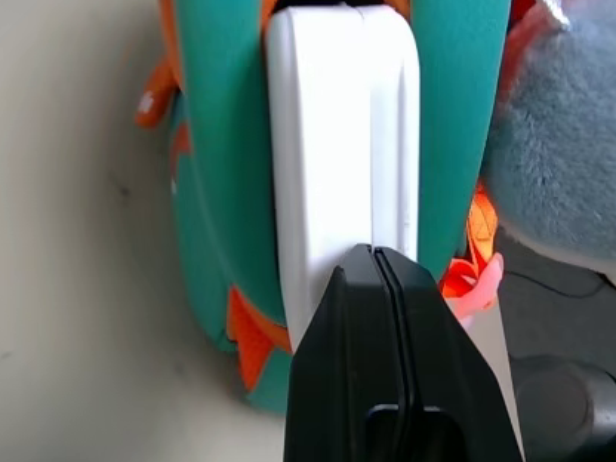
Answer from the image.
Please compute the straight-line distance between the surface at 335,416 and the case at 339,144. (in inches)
2.5 in
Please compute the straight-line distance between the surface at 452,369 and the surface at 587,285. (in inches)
54.1 in
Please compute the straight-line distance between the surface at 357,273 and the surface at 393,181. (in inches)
1.0 in
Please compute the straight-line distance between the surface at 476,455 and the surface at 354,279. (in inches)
1.6 in
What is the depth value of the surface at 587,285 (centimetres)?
131.4 cm
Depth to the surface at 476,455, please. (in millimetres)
76 mm
